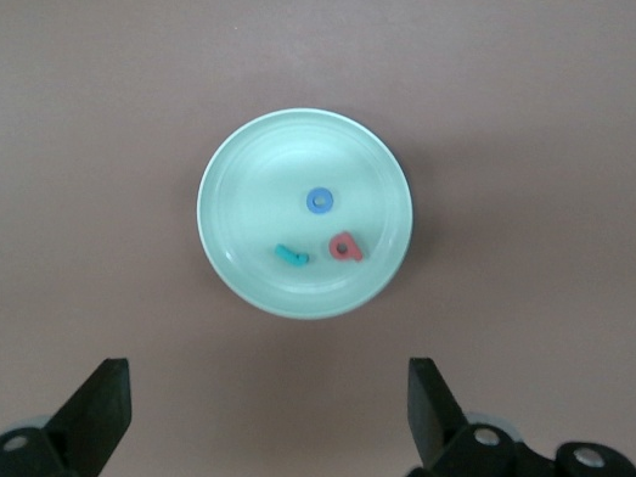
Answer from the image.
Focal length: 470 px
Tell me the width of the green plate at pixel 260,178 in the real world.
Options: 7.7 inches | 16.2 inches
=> 7.7 inches
